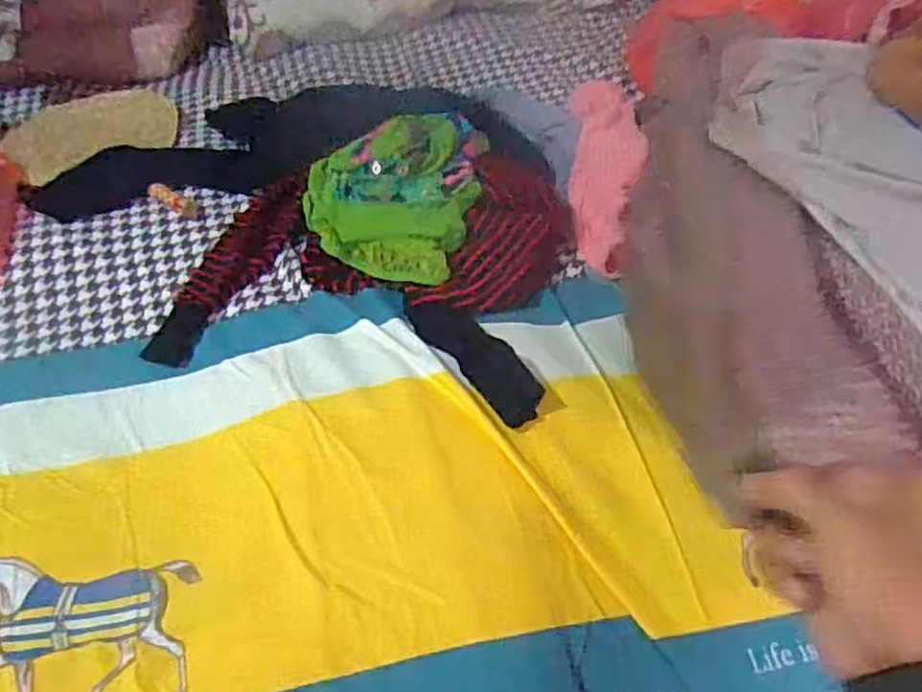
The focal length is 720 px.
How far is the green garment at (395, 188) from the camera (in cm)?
78.7
